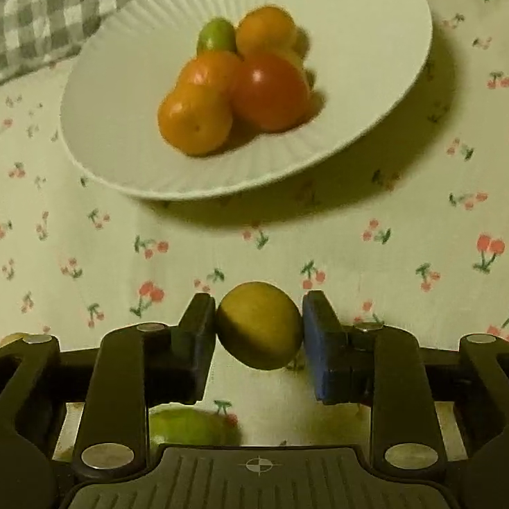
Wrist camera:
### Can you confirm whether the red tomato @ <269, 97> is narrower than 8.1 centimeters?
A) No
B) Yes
B

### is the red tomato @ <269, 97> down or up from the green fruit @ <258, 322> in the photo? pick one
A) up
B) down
A

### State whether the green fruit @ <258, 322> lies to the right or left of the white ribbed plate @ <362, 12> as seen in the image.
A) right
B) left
B

